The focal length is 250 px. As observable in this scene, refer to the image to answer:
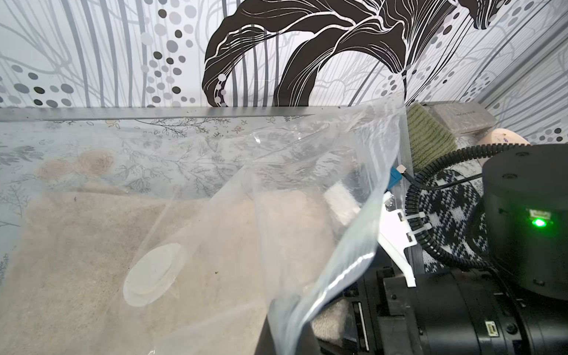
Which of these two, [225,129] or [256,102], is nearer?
[225,129]

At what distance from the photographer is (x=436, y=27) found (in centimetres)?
42.3

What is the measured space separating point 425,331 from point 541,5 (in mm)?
614

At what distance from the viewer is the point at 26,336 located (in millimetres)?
217

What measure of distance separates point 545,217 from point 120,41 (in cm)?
42.1

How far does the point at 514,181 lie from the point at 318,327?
0.158 meters

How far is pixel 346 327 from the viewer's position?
20.0 centimetres

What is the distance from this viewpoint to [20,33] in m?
0.273

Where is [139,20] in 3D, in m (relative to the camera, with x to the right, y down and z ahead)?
(-0.175, -0.179, 0.295)

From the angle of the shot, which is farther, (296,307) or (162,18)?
(162,18)

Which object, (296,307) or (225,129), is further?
(225,129)

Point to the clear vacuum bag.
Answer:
(327, 143)

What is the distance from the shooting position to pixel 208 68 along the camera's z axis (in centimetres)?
36.9

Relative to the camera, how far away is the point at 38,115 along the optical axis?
33.6 centimetres

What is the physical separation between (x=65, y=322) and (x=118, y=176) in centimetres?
15.1

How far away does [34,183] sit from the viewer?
28.4 cm

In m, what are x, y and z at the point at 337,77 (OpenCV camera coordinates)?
(0.098, -0.173, 0.453)

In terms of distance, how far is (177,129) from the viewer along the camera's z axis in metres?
0.367
